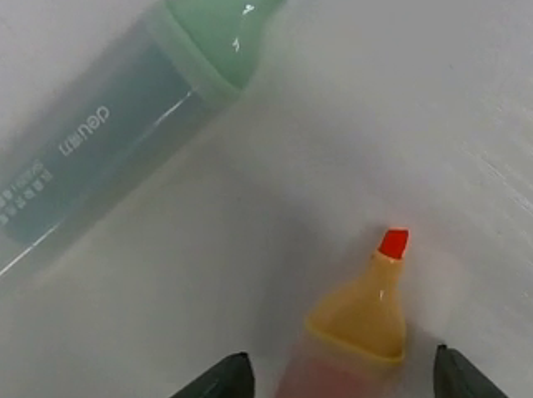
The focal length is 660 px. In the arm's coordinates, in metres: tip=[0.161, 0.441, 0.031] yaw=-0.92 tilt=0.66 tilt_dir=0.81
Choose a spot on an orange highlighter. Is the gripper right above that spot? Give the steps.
Orange highlighter: at (341, 372)
Spot straight below the gripper: (342, 366)
Error right in the image ≈ 0.001 m
Error up in the image ≈ 0.001 m
Image right, in the arm's axes = (cos(yaw), sin(yaw)) = (cos(-0.92), sin(-0.92)) = (0.606, -0.796)
Image up, in the arm's axes = (-sin(yaw), cos(yaw)) = (0.796, 0.606)
Move = error right × image right + error up × image up = 0.001 × (0.606, -0.796) + 0.001 × (0.796, 0.606) = (0.001, 0.000) m
New position = tip + move = (0.161, 0.441) + (0.001, 0.000) = (0.162, 0.441) m
Distance to move = √(0.001² + 0.000²) = 0.001 m
Lined up (within 0.02 m)? 0.001 < 0.02, so yes
